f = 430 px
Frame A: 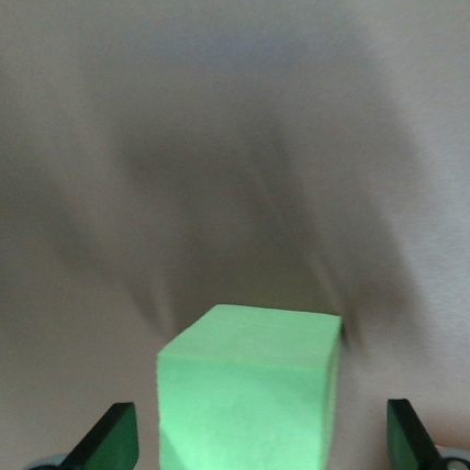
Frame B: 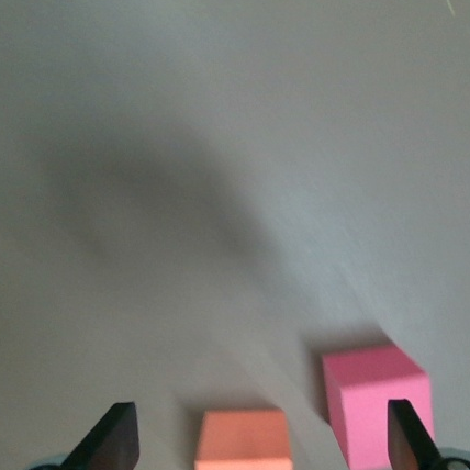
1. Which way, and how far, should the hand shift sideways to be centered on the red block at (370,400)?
Right 6.2 centimeters
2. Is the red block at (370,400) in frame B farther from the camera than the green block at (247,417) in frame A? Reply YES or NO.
YES
